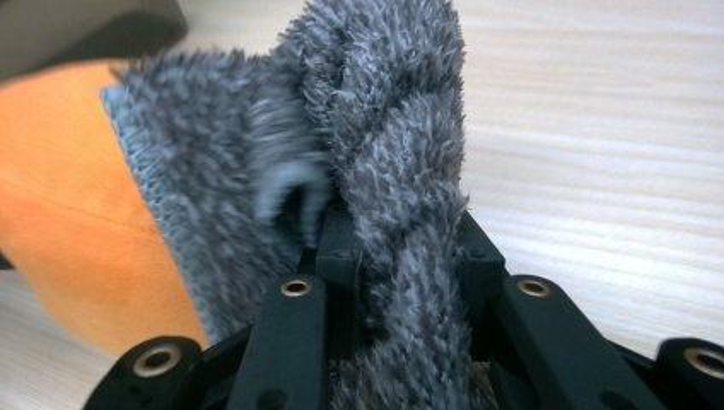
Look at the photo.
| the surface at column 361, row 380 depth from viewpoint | 0.075m |
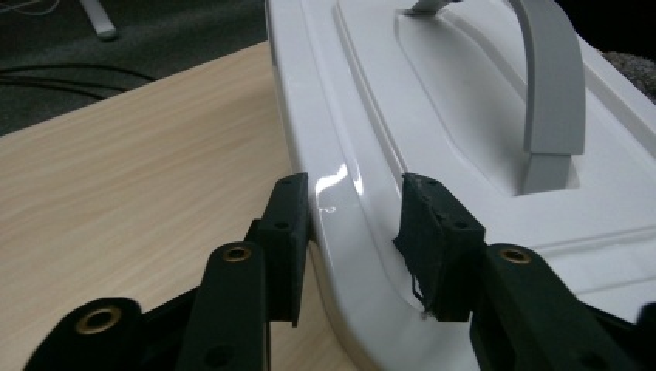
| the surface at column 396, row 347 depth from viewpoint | 0.087m |
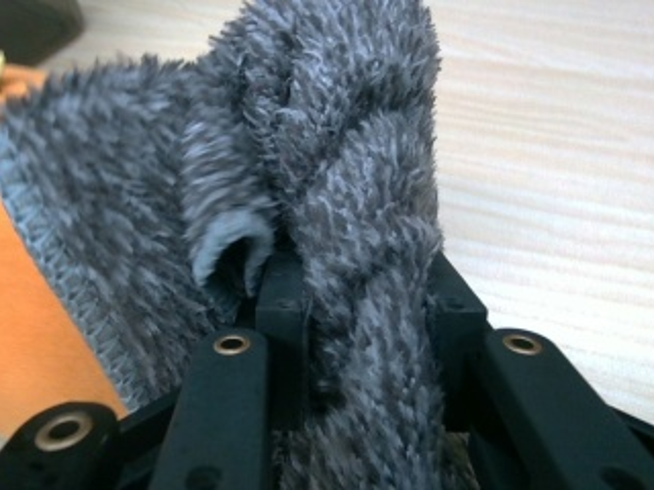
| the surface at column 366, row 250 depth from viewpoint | 0.079m |
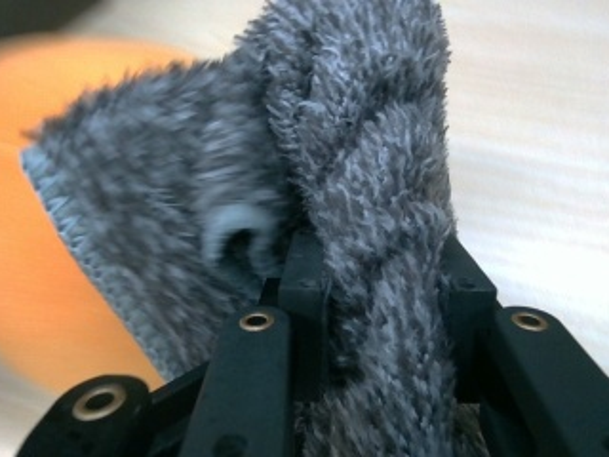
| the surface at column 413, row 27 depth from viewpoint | 0.087m |
